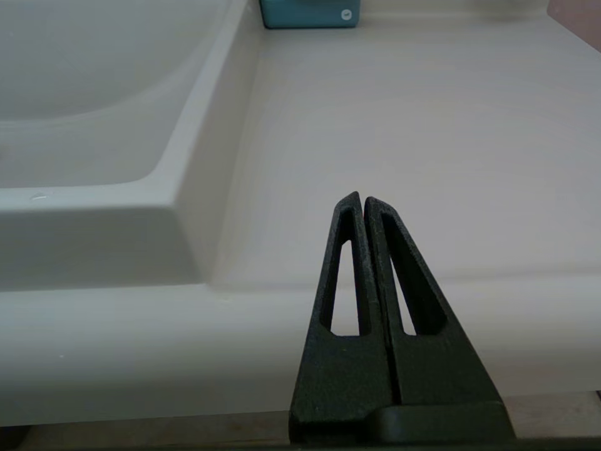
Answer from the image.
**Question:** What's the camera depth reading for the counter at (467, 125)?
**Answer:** approx. 30.8 centimeters

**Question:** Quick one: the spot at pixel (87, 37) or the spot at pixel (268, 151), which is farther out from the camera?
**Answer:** the spot at pixel (87, 37)

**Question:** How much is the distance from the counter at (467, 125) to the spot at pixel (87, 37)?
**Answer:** approx. 39.4 centimeters

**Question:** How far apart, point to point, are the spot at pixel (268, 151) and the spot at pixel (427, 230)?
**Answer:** approx. 13.2 centimeters

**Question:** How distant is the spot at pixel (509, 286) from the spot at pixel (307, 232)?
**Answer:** approx. 11.4 centimeters

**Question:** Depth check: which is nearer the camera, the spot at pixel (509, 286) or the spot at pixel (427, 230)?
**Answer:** the spot at pixel (509, 286)

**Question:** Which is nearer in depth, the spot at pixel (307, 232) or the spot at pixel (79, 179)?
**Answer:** the spot at pixel (307, 232)

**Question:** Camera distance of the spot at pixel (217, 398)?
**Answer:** approx. 20.1 centimeters

